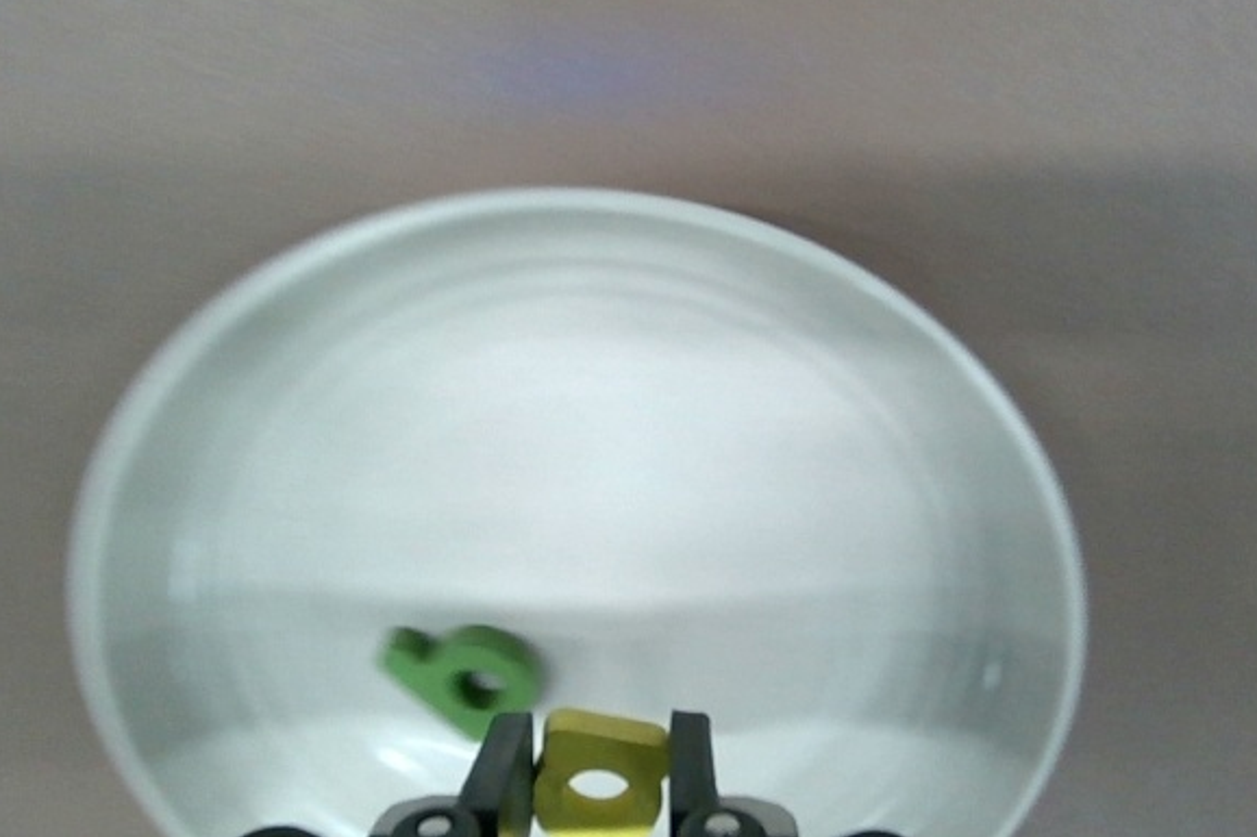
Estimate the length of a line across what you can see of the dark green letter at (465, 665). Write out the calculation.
Actual size ≈ 2.4 cm
Edge pixels: (432, 709), (494, 628)
Size in the image = √((494 − 432)² + (709 − 628)²) = 102 px
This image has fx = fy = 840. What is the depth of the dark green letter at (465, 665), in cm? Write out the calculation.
Depth = focal length × actual size ÷ size in the image = 840 × 2.4 ÷ 102 = 19.8 cm
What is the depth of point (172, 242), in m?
0.161
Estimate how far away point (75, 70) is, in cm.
14.9
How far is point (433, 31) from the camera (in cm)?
14.6
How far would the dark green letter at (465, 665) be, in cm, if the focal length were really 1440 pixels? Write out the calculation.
Depth = focal length × actual size ÷ size in the image = 1440 × 2.4 ÷ 102 = 33.9 cm
